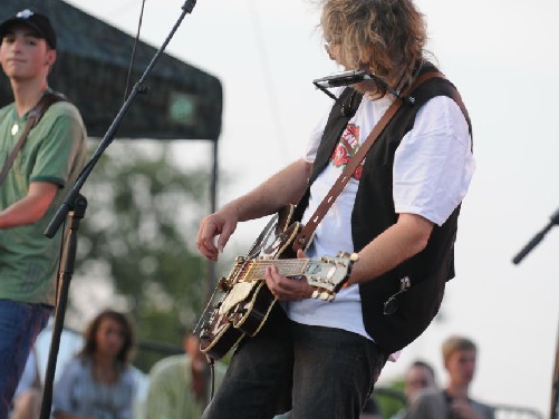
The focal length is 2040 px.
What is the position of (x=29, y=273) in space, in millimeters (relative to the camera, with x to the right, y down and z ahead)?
(-1067, 274, 8704)

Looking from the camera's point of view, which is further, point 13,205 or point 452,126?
point 13,205

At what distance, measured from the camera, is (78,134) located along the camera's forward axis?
357 inches

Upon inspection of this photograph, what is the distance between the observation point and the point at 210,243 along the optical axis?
732 cm

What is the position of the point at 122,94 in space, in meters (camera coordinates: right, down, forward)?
(-1.05, -0.77, 13.57)

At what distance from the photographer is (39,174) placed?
8.72 metres

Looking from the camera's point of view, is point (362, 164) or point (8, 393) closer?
point (362, 164)

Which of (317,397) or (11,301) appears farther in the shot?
(11,301)

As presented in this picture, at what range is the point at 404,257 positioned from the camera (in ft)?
20.7

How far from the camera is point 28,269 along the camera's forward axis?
8711 mm

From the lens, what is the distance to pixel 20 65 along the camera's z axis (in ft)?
30.2

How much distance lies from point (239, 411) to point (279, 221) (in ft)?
2.55

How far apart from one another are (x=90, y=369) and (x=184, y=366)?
140cm

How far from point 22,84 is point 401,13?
9.85 ft

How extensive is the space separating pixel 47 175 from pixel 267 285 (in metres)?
2.29

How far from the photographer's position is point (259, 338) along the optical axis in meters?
7.02

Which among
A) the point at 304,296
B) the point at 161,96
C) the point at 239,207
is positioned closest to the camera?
the point at 304,296

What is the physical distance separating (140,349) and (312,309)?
41.6 ft

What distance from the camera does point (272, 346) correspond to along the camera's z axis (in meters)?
6.97

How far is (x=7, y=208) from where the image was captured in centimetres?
865

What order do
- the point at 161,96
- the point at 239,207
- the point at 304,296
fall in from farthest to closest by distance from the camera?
1. the point at 161,96
2. the point at 239,207
3. the point at 304,296

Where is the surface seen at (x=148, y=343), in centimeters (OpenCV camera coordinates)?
(-116, 120, 1815)

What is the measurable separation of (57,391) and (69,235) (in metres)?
6.79
